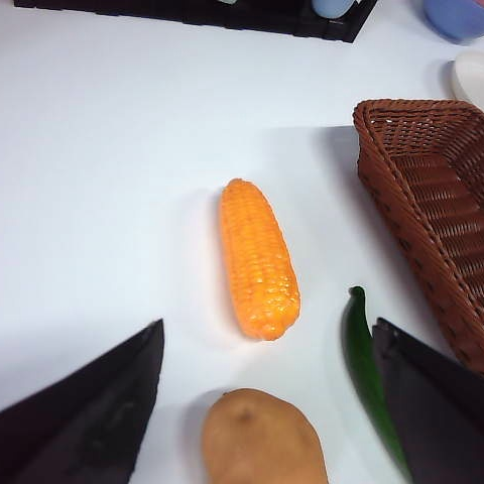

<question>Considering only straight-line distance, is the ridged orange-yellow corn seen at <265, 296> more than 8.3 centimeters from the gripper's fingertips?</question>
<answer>yes</answer>
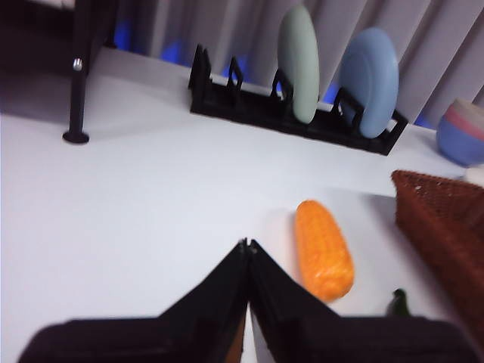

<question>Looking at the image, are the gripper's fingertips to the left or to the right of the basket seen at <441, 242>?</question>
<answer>left</answer>
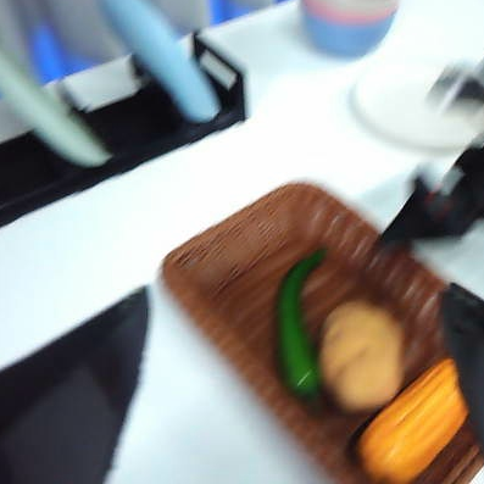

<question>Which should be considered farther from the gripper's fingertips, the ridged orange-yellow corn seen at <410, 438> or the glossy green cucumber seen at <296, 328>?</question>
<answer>glossy green cucumber</answer>
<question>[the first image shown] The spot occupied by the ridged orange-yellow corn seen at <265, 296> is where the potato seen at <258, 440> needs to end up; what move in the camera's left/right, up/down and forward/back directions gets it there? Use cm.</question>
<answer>0.3 to the right, 7.2 up, 5.4 forward</answer>
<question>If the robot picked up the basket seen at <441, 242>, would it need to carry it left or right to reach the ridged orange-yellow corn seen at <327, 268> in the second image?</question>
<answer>left</answer>
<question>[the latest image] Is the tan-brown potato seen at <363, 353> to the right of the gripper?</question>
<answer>yes</answer>
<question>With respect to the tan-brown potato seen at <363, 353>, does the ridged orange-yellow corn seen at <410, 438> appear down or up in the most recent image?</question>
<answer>down</answer>
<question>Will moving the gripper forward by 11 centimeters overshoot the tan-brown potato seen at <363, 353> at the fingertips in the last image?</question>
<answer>no</answer>
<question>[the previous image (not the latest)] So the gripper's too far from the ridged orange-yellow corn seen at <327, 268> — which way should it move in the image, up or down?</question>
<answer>down</answer>
